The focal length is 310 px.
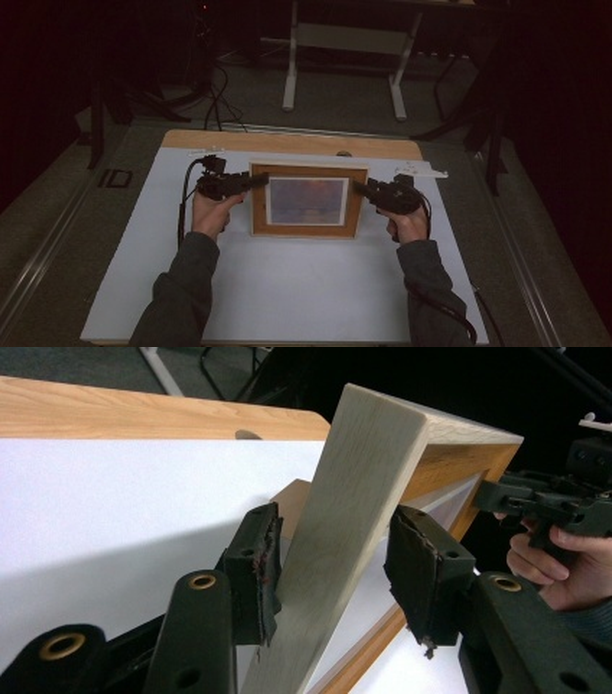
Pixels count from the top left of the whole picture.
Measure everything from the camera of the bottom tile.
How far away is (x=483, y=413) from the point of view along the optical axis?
0.897 metres

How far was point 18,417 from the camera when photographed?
0.256m

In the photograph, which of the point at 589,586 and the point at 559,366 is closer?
the point at 589,586

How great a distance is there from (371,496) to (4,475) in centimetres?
25.0

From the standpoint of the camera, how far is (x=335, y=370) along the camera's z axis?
1.293 metres

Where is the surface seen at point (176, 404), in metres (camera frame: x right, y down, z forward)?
(-0.161, -0.146, 0.389)

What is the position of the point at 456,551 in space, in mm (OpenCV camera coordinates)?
(35, 7, 72)

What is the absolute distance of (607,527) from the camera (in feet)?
0.815

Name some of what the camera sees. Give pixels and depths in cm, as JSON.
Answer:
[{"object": "pale side rail", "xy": [347, 527], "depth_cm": 7.9}]

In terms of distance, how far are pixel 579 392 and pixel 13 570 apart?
1.072 m

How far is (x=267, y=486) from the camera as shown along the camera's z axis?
35.5cm

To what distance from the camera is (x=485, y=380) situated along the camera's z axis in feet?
2.909

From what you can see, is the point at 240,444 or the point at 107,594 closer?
the point at 107,594

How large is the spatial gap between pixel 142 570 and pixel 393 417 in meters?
0.204

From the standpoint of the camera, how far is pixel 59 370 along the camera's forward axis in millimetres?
1168

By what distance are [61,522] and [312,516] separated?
0.660 ft

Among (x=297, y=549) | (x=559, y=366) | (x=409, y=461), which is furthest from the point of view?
(x=559, y=366)

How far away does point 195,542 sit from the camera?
0.252m
